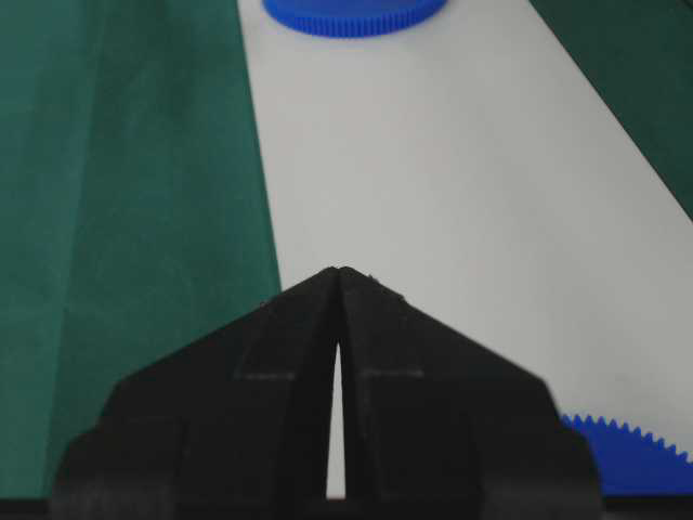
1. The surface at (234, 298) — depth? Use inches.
14.2 in
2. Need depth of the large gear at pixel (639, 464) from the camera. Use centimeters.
26.9 cm
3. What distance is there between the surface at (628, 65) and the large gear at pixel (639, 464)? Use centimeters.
28.4 cm
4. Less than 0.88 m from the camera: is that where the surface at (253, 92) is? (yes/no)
Yes
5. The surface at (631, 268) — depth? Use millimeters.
347 mm
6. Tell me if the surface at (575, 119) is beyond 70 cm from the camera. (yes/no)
No
